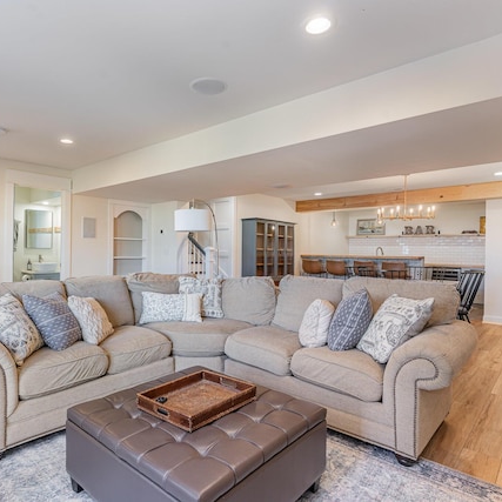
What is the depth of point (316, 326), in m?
2.66
